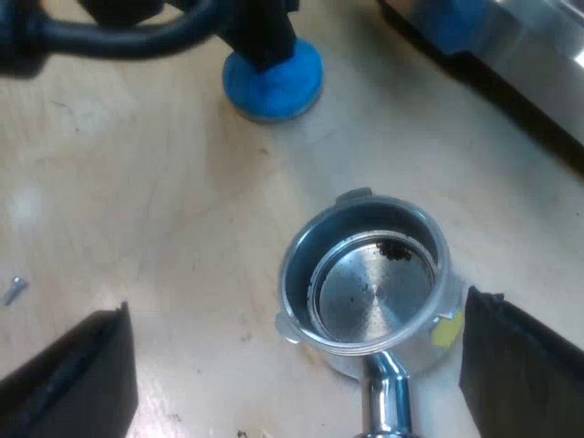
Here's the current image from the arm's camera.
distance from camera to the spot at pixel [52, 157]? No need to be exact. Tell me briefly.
In camera coordinates, the spot at pixel [52, 157] has a depth of 0.28 meters.
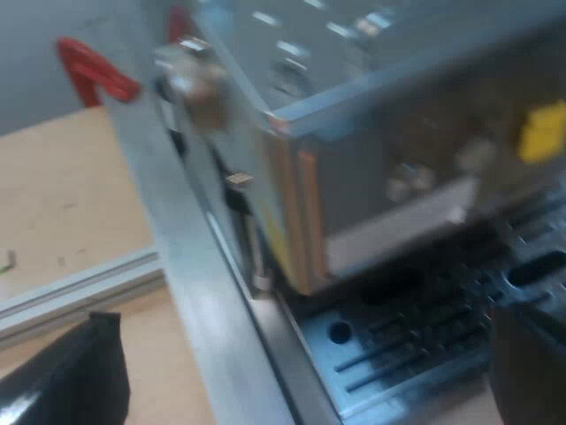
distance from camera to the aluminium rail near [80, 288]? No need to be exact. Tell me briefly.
In camera coordinates, the aluminium rail near [80, 288] has a depth of 0.47 meters.
